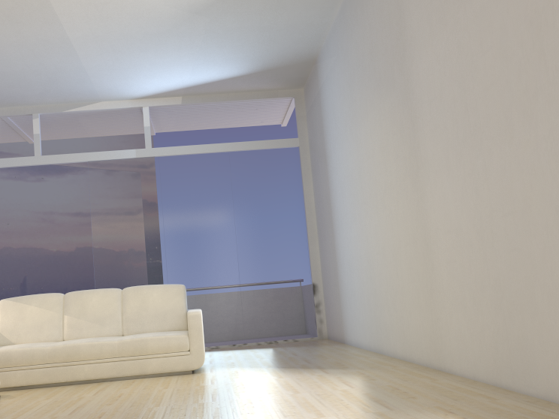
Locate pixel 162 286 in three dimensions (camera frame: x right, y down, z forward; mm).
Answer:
(-1183, 779, 6675)

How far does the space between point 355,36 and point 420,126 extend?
198 cm

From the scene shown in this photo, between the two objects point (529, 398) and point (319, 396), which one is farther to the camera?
point (319, 396)

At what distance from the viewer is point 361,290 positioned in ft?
23.0

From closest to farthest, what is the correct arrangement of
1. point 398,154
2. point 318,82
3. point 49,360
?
point 398,154 → point 49,360 → point 318,82

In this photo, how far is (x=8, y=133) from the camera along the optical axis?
10137mm

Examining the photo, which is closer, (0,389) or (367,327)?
(0,389)

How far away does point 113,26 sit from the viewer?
6.96 meters

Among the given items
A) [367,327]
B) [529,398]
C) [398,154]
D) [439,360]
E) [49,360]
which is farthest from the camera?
[367,327]

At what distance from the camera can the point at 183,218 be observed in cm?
928

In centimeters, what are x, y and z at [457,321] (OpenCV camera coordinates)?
(116, 74, 441)

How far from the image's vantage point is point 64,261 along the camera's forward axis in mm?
14513

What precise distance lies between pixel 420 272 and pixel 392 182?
0.90m

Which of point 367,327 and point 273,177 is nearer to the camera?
point 367,327

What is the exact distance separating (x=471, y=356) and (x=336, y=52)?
4.13 metres

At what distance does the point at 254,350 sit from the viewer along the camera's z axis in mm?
8209

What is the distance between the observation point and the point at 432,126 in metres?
4.62

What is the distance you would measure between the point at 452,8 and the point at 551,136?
4.46ft

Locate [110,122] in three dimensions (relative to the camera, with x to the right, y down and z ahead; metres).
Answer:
(-2.57, -1.34, 10.08)

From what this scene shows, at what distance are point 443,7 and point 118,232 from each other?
6084 mm

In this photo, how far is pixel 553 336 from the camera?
3214 mm

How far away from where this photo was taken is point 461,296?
14.1 ft

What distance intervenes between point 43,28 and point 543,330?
5.68m
